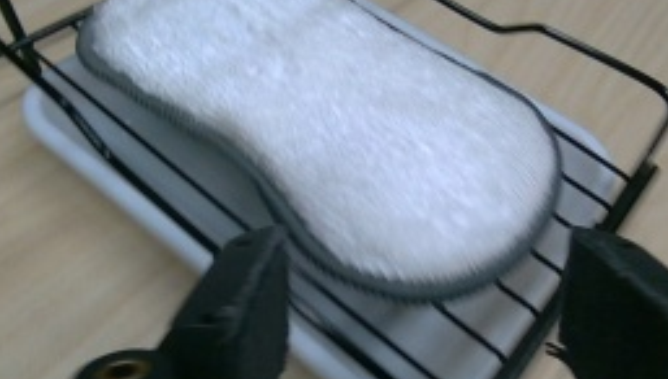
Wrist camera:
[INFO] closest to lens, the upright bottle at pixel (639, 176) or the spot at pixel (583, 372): Upright bottle not found.
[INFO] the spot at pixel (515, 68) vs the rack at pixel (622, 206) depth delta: 4 inches.
